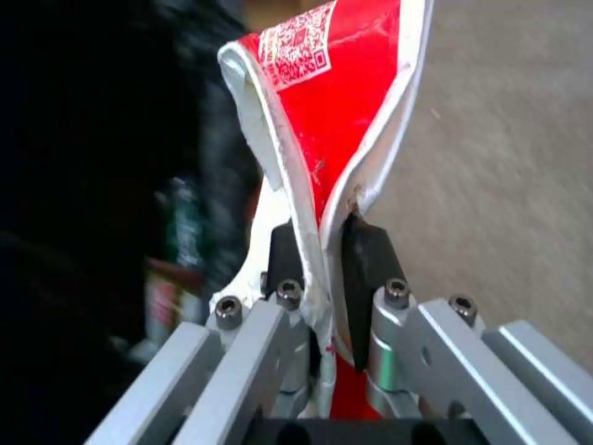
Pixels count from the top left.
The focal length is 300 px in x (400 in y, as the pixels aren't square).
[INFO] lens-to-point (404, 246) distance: 46.5 centimetres
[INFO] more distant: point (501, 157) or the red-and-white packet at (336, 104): point (501, 157)
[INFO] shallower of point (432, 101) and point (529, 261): point (529, 261)
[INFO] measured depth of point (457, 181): 48.6 centimetres
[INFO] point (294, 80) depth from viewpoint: 11.7 centimetres
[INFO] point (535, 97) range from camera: 52.6 centimetres
